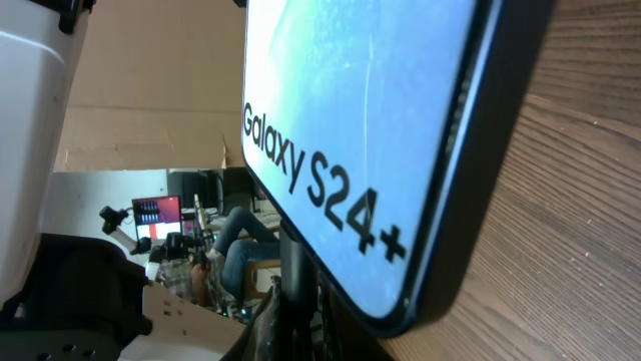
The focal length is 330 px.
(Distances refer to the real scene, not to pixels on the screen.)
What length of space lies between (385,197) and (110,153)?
2.679 ft

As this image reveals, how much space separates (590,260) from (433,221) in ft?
0.841

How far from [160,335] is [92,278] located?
0.217 ft

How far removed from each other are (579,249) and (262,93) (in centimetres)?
25.2

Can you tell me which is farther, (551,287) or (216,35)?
(216,35)

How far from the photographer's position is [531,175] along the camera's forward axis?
0.250m

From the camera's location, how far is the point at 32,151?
0.511 feet

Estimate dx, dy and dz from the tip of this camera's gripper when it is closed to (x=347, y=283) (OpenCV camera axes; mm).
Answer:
(4, -20, -48)

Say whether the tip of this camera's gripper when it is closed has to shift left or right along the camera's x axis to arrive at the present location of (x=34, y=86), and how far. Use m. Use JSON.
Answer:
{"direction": "left", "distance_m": 0.123}

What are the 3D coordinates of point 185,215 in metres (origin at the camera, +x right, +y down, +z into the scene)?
(-0.963, 0.266, 2.367)

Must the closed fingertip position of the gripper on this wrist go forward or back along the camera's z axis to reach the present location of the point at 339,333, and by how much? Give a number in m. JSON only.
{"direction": "back", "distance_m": 0.030}

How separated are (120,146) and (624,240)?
32.16 inches

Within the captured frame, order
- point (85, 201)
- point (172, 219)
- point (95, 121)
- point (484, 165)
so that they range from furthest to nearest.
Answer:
point (85, 201), point (172, 219), point (95, 121), point (484, 165)

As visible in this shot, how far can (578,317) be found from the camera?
0.226 m

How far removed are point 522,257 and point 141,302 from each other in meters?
0.305

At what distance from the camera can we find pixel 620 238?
0.664 ft

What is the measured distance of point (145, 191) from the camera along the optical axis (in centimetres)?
298.5

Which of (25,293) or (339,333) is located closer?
(339,333)

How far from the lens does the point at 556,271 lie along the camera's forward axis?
237mm

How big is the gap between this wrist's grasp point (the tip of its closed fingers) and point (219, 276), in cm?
174.5

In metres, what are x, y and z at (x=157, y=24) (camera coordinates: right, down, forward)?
(-0.329, -0.316, 0.662)

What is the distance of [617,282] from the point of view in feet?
0.673

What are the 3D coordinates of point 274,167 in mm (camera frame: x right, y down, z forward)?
(-9, -2, 70)

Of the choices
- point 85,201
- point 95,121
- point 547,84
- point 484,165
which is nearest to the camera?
point 484,165

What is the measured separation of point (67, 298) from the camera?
0.213 meters

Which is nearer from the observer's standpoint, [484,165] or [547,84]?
[484,165]

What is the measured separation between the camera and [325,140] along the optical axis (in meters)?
0.052
